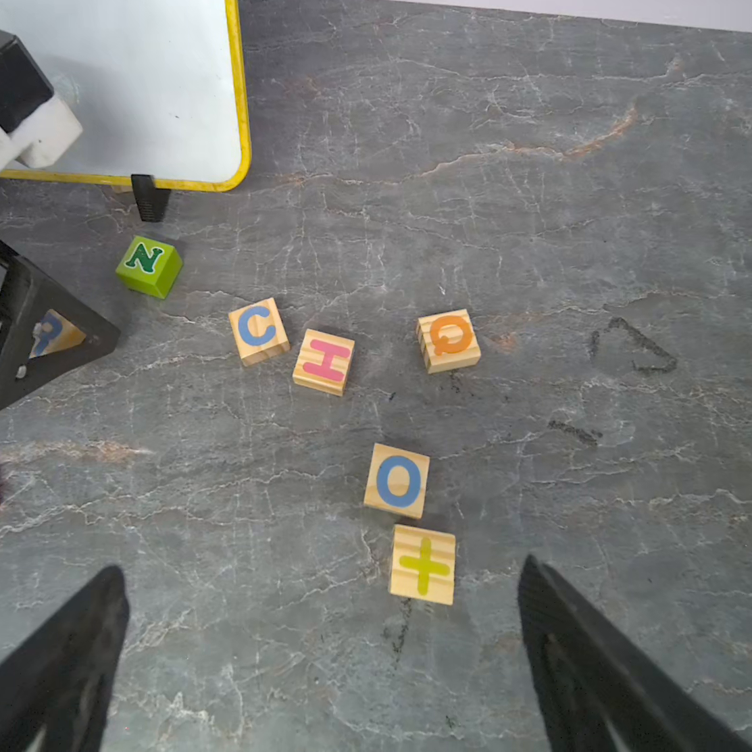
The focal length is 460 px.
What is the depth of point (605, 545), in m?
0.23
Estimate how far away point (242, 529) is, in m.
0.24
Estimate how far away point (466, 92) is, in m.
0.37
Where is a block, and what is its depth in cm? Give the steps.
Pixel: (423, 561)
Edge pixels: (391, 561), (454, 567)
Size in pixels = √((454 - 391)² + (567 - 561)²) = 63 px
Physical size ≈ 3.0 cm
Depth = focal length · physical size / size in pixels = 460 · 3.0 / 63 = 21.9 cm
